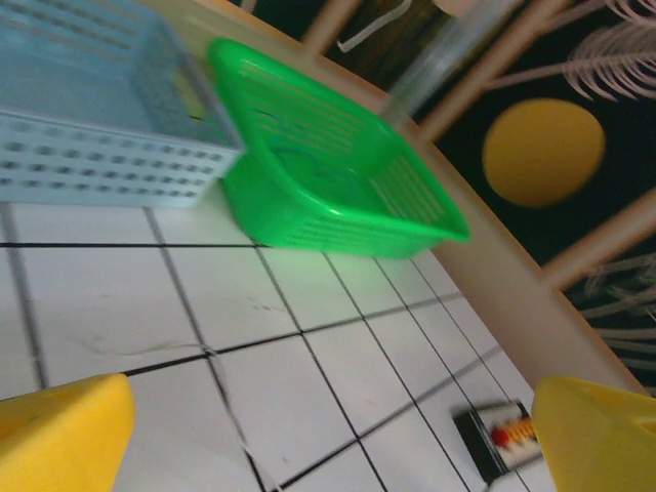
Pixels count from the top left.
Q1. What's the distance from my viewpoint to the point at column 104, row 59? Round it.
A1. Around 41 centimeters

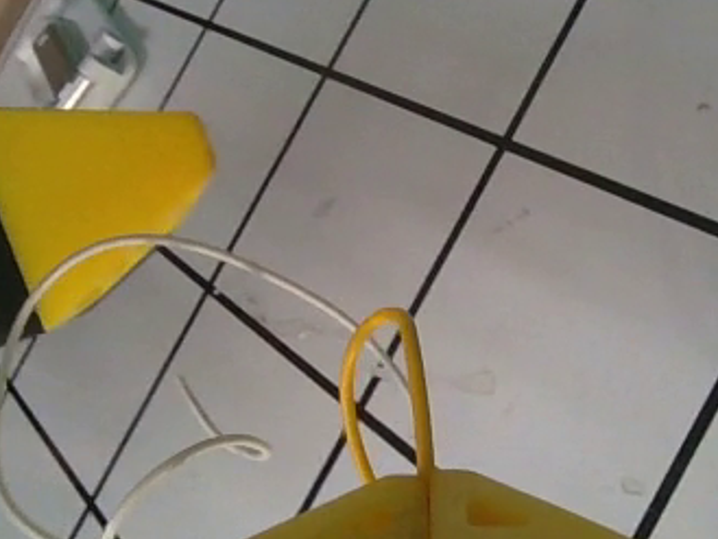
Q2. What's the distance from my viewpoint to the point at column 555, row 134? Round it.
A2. Around 27 centimeters

